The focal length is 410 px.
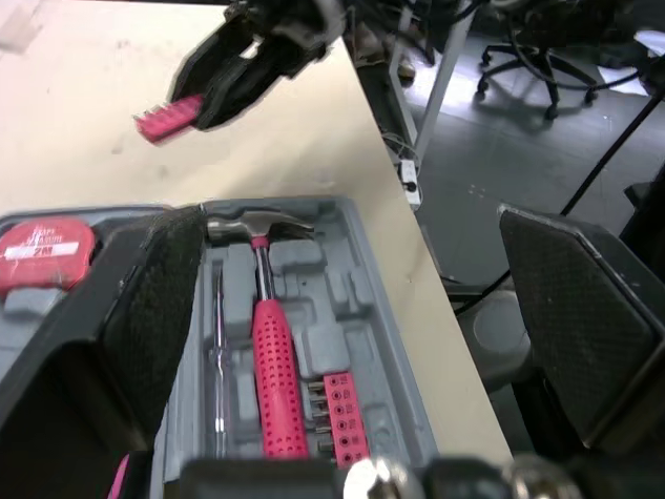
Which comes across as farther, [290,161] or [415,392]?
[290,161]

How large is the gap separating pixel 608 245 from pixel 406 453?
17.3 centimetres

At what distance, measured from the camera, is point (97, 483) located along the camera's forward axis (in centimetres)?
6.2

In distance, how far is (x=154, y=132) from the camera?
0.222 meters

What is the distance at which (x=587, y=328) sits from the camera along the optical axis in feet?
0.221

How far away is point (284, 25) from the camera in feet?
0.805

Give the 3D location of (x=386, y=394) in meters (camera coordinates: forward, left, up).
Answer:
(0.229, -0.030, -0.080)

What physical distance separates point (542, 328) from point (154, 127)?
0.704ft

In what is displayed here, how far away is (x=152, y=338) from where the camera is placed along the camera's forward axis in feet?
0.224

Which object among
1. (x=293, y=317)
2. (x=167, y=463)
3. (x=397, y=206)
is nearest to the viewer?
(x=167, y=463)

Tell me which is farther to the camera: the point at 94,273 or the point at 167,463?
the point at 167,463

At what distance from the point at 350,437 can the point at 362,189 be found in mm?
224

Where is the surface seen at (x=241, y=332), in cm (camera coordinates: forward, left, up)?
(24.8, 5.5, -5.0)

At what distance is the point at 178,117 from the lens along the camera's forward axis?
0.233m

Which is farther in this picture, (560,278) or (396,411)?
(396,411)

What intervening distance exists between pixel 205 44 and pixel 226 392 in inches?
8.08

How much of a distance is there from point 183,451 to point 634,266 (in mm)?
203

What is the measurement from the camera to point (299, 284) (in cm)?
28.1

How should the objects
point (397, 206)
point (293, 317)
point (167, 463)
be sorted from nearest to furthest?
point (167, 463) → point (293, 317) → point (397, 206)

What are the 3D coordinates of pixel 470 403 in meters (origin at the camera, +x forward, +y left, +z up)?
(0.234, -0.078, -0.088)

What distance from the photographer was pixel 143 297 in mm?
65

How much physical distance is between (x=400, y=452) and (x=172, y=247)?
0.179 meters

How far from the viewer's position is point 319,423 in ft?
0.704
